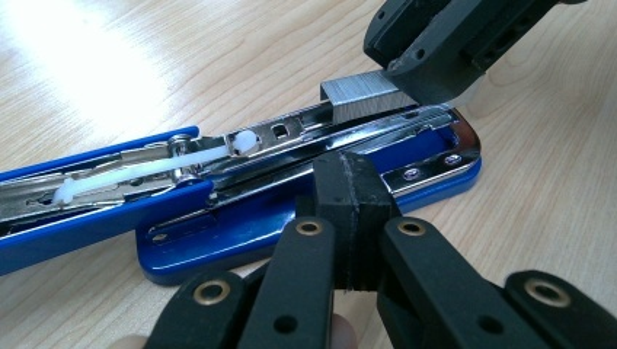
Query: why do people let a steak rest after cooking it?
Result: resting helps the meat hold on to its juices when you cut it.
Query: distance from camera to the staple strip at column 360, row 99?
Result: The depth is 10.0 centimeters.
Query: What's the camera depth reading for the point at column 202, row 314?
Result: 4.0 centimeters or so.
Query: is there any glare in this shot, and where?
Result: yeah, there's a bright glare on the table in the upper left.
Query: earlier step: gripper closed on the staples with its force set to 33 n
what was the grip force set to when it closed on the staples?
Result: 33 n
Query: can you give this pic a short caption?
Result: gripper loading staples into a blue stapler
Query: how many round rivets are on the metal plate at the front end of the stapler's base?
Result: there are two round rivets on it.
